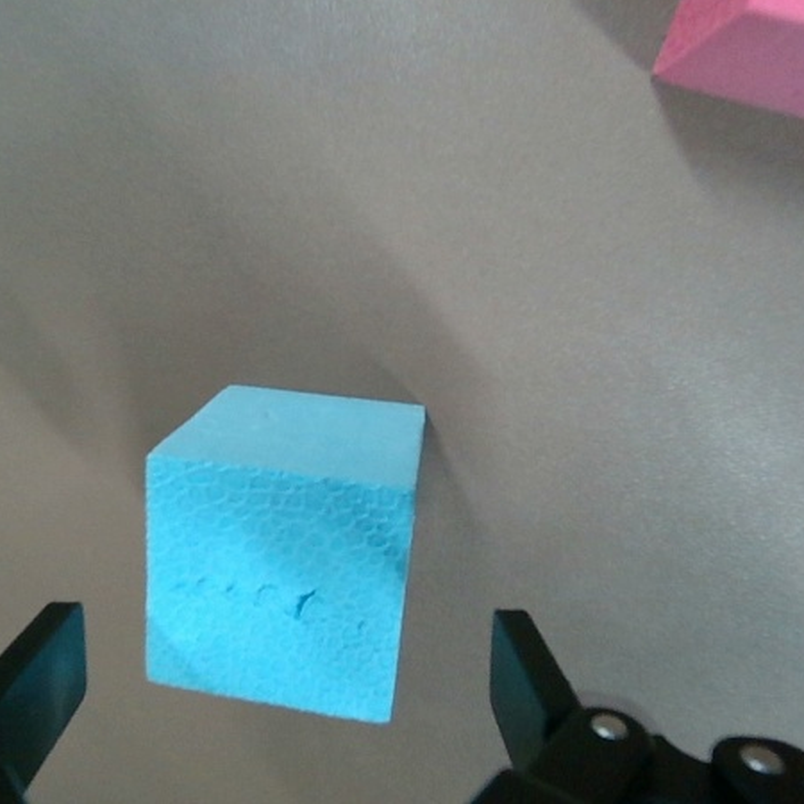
wrist view, how much up or down to line the jaws with the light blue block at (281, 492) in m? Leave out the unit. Positive means down. Answer: -0.040
my fingertips and the pink block at (781, 27), less than 0.3 m apart? Reply YES or NO. Answer: YES
